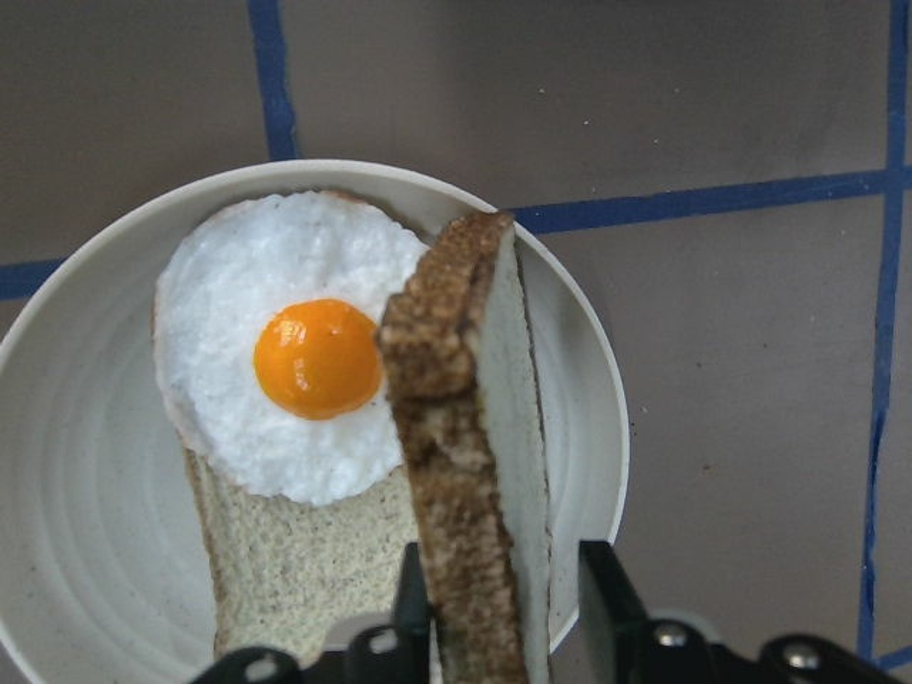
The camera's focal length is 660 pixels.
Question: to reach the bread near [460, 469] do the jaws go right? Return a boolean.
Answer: false

